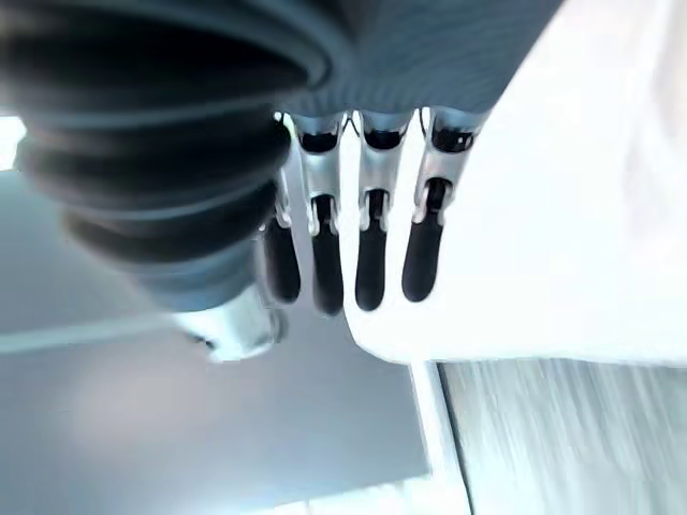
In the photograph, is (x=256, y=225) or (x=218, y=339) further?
(x=218, y=339)

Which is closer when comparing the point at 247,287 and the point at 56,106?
the point at 56,106

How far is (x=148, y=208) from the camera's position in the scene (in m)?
0.070

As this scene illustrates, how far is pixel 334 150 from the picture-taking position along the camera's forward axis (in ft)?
0.425

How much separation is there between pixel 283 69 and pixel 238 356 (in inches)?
6.05

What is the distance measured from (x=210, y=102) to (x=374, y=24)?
0.111 feet

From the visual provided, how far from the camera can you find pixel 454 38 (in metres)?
0.071

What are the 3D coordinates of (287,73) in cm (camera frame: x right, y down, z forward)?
(-0.8, -3.8, 6.4)

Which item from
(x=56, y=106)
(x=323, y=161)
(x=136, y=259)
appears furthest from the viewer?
(x=323, y=161)

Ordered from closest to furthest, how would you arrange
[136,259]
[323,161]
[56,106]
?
[56,106], [136,259], [323,161]

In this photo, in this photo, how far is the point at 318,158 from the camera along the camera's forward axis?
0.123 metres

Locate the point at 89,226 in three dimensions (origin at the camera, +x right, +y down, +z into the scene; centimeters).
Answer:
(-5.4, -1.1, 7.7)

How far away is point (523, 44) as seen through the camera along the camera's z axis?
7.6cm

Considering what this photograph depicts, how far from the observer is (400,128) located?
0.136 meters

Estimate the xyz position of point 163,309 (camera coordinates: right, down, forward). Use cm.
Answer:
(-5.0, 1.1, 10.5)

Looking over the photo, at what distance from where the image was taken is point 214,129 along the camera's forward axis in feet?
0.216

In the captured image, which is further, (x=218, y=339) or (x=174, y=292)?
(x=218, y=339)

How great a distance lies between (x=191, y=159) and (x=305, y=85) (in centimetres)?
2.7

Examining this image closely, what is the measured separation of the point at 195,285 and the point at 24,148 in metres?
0.046

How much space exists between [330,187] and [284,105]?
0.226ft

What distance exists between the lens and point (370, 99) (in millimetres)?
82

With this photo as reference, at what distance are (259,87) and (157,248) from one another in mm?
43

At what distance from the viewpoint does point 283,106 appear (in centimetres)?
7.8
